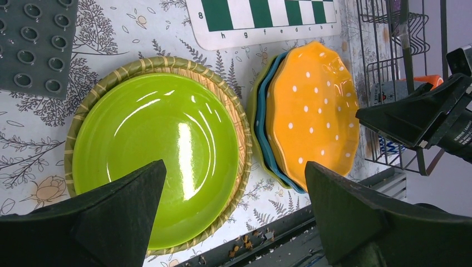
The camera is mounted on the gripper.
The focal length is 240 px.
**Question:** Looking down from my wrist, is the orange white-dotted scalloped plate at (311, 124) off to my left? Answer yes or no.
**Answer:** no

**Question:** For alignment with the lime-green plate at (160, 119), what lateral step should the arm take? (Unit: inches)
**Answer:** 2.6 in left

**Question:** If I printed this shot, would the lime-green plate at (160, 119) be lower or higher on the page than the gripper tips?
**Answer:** higher

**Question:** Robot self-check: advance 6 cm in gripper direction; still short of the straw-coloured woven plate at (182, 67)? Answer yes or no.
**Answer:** yes

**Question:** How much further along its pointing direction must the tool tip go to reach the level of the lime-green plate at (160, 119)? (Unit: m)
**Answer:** 0.066 m

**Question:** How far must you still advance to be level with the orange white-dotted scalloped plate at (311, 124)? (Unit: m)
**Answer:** 0.132 m

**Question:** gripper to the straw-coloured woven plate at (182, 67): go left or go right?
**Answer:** left

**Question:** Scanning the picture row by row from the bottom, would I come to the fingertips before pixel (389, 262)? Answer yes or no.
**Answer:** no

